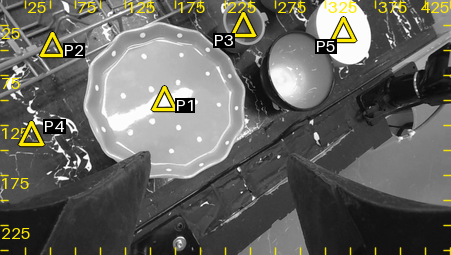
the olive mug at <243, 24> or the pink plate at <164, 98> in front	pink plate
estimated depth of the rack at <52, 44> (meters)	0.261
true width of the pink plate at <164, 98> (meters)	0.193
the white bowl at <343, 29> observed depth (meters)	0.383
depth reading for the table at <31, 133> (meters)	0.286
